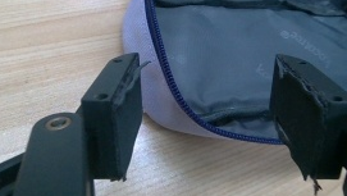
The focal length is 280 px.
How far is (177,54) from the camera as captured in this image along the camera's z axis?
0.588 feet

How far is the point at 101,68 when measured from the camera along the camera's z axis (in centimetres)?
17.4

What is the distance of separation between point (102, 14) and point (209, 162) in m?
0.120

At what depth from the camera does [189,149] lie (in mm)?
164

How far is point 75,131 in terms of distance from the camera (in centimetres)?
7.3

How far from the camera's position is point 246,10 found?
0.211 meters

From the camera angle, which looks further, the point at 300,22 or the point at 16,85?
the point at 300,22

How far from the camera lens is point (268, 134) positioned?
0.166 metres

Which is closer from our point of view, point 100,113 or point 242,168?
point 100,113

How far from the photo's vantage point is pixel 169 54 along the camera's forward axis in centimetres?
17.9

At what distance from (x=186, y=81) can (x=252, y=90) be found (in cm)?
4.6

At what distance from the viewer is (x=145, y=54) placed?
0.143m

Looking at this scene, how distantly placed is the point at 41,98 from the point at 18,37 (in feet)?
0.143

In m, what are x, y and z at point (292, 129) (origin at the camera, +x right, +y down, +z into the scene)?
(0.041, 0.011, 0.094)

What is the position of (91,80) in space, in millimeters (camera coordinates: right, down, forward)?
(-49, -11, 170)

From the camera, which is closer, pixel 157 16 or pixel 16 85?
pixel 16 85

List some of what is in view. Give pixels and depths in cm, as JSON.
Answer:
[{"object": "blue zip", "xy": [168, 75], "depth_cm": 13.3}]

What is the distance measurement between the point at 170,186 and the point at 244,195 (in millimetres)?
42
